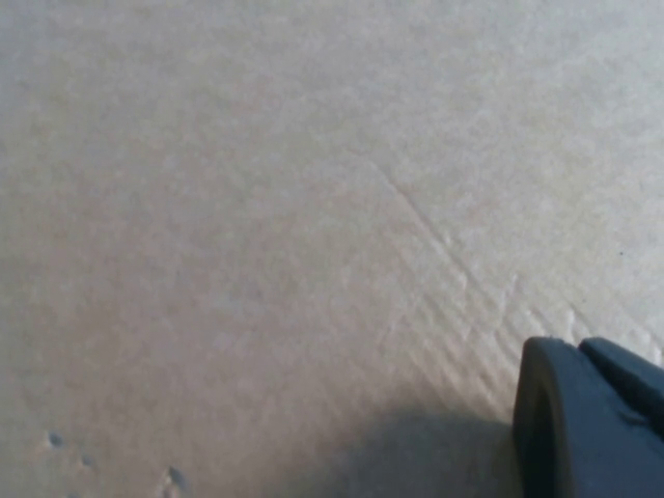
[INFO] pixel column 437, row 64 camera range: 0.163 m
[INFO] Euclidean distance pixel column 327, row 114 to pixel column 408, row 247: 0.040 m
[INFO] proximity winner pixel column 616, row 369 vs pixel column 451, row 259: pixel column 616, row 369
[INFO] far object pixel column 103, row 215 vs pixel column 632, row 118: pixel column 632, row 118
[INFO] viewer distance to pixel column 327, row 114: 0.149 m
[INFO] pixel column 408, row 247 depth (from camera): 0.132 m
